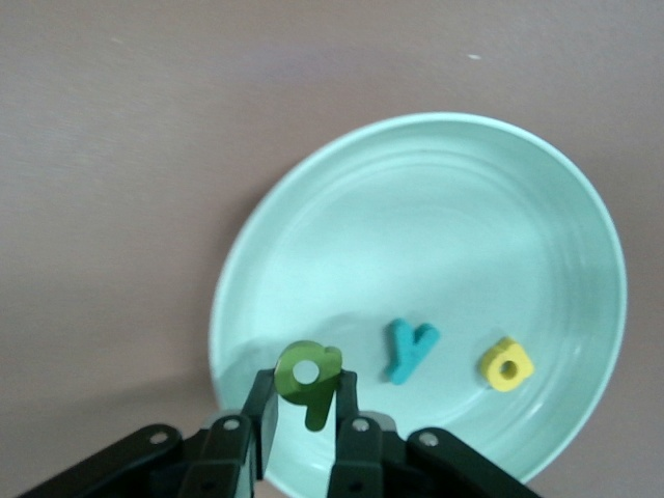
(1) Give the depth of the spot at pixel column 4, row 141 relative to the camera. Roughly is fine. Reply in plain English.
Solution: I'd say 16 cm.
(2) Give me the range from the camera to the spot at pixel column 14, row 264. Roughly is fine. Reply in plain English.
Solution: 17 cm or so.
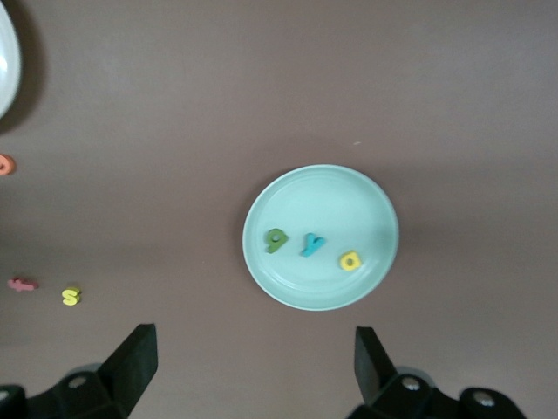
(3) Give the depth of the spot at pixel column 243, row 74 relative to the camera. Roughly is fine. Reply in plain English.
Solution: I'd say 40 cm.
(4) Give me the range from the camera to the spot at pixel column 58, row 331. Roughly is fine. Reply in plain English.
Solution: 49 cm or so.
